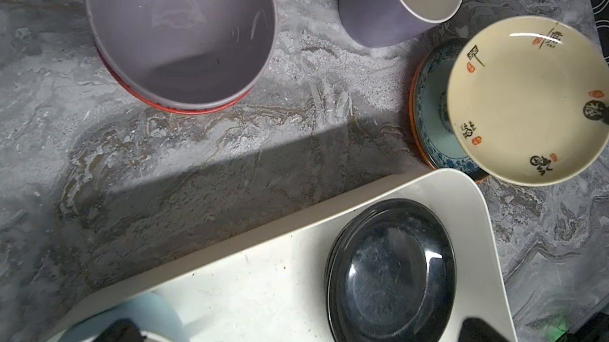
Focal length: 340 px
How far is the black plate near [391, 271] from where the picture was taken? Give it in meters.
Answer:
0.328 m.
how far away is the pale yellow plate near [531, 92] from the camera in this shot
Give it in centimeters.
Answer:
34.0 cm.
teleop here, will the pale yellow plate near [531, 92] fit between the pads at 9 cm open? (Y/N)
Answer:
N.
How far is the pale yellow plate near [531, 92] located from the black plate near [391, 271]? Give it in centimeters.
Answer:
22.0 cm.
